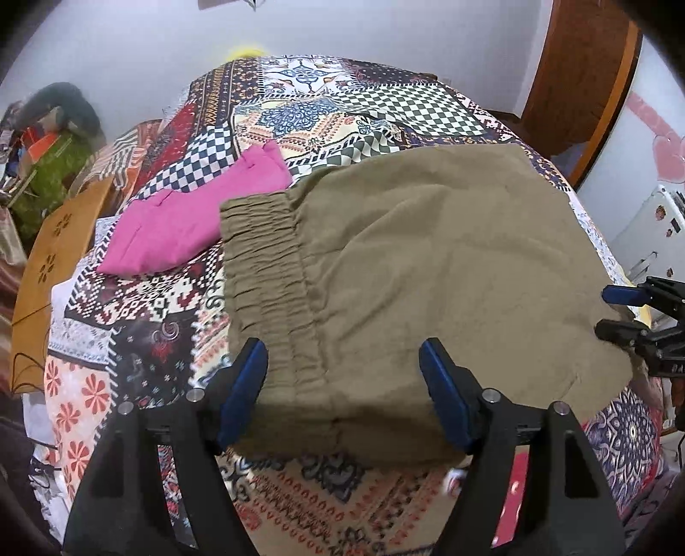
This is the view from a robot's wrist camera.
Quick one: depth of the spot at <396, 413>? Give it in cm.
10.1 centimetres
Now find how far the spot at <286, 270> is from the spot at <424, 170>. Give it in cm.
15.3 centimetres
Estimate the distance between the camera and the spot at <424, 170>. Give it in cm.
21.5 centimetres
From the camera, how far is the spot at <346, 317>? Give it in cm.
13.6 centimetres
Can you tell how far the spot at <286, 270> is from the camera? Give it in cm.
15.3 centimetres
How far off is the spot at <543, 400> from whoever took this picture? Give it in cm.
10.0 centimetres
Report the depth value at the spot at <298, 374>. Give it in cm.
11.5 centimetres
